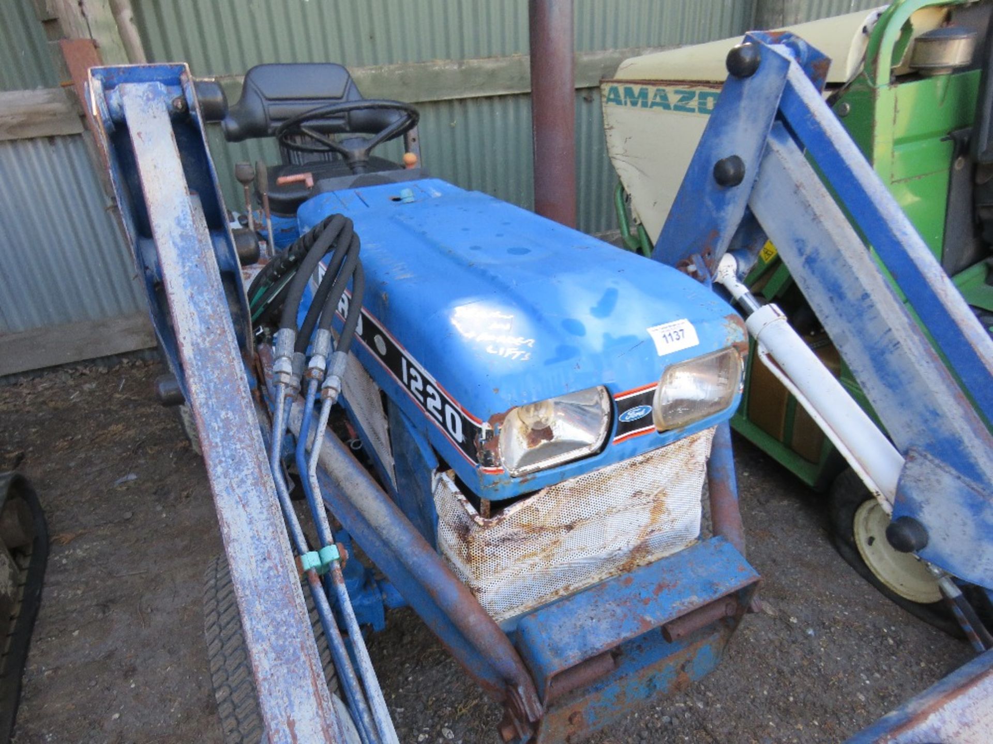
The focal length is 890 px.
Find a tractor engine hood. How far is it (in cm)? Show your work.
Position in the image: (512, 322)
Edges: (302, 230), (735, 401)
Size in pixels = √((735 - 302)² + (401 - 230)²) = 466 px
Physical size ≈ 76.4 cm
Depth = focal length · physical size / size in pixels = 890 · 76.4 / 466 = 145.9 cm
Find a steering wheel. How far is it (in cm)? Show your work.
Position in the image: (350, 145)
Edges: (276, 138), (419, 118)
Size in pixels = √((419 - 276)² + (138 - 118)²) = 144 px
Physical size ≈ 37.9 cm
Depth = focal length · physical size / size in pixels = 890 · 37.9 / 144 = 234.2 cm
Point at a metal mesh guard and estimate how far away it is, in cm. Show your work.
Position in the image: (575, 528)
Edges: (452, 566), (702, 486)
Size in pixels = √((702 - 452)² + (566 - 486)²) = 262 px
Physical size ≈ 45.6 cm
Depth = focal length · physical size / size in pixels = 890 · 45.6 / 262 = 154.9 cm
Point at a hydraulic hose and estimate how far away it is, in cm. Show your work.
Position in the image: (327, 285)
Edges: (298, 350), (350, 220)
Size in pixels = √((350 - 298)² + (350 - 220)²) = 140 px
Physical size ≈ 24.0 cm
Depth = focal length · physical size / size in pixels = 890 · 24.0 / 140 = 152.6 cm
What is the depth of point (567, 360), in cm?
133.7
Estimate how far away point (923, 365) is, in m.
1.544
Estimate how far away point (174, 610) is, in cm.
232.2
